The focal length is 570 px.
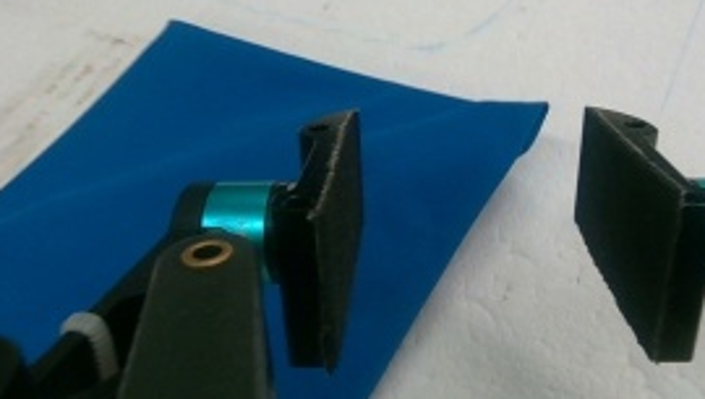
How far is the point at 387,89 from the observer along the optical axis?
0.212 metres

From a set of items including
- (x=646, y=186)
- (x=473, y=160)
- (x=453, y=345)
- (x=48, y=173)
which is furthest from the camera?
(x=48, y=173)

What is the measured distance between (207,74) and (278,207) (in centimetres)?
17.0

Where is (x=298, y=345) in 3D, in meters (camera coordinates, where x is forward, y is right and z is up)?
(0.089, -0.008, -0.022)

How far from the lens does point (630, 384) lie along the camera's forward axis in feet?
0.455

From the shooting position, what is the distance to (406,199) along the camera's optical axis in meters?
0.182

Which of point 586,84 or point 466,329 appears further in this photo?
point 586,84

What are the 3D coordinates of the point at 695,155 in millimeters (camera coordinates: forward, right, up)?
(166, 108, 14)

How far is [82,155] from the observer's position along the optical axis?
229 mm

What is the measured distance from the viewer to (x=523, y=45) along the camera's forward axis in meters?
0.210

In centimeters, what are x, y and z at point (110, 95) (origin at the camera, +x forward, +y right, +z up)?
(24.5, -9.9, 4.4)

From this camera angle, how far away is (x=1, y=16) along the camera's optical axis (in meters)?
0.313

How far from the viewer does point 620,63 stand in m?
0.193

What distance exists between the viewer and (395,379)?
156mm

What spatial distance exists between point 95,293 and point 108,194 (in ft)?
0.127

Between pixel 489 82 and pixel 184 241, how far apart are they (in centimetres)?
15.3

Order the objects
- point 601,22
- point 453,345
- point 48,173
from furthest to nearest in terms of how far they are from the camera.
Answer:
point 48,173 > point 601,22 > point 453,345

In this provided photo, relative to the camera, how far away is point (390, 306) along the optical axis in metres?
0.167

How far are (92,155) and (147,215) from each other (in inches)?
1.70

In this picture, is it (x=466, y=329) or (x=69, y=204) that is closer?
(x=466, y=329)

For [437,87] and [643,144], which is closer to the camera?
[643,144]

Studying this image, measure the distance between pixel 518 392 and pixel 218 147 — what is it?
0.134 meters
